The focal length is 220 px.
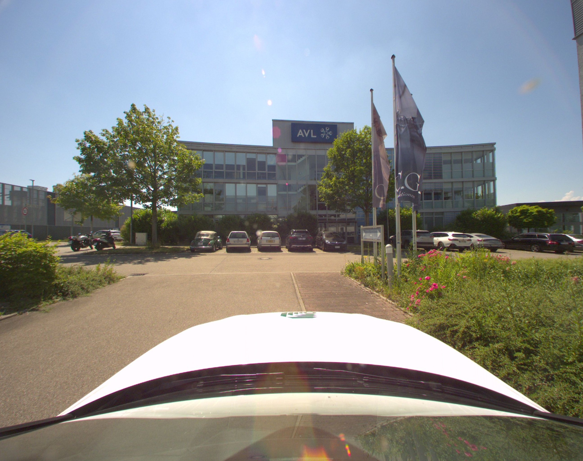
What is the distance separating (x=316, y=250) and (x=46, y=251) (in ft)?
46.9

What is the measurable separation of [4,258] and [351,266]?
8.76 m

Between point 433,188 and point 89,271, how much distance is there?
31.2 metres

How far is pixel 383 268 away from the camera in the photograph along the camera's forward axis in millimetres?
6642

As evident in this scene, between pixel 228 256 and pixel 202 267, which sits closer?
pixel 202 267

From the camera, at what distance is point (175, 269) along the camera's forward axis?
8.71 m

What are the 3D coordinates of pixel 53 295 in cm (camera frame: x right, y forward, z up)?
(-546, 493, -147)

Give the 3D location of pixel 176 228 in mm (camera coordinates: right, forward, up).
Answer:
(-11029, 20197, 27)

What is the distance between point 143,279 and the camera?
671cm

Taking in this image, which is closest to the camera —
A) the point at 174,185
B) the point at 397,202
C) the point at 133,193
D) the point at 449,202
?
the point at 397,202

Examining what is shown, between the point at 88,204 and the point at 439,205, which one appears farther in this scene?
the point at 439,205

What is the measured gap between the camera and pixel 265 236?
16.3 metres

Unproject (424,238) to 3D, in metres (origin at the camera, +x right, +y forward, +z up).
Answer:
(9.73, 16.50, -0.71)

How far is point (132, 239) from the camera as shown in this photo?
63.3 ft

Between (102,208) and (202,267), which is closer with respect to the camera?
(202,267)

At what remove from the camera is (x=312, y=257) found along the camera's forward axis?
12.9 meters

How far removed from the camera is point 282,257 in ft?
42.5

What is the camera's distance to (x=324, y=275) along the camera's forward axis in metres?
7.78

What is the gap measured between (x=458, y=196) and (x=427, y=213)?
4645mm

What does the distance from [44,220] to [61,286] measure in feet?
179

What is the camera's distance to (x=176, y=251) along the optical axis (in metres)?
14.2

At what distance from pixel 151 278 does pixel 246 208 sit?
1884 cm

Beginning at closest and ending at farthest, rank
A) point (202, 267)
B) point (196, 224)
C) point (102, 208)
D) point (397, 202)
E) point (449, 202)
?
point (397, 202) → point (202, 267) → point (196, 224) → point (102, 208) → point (449, 202)
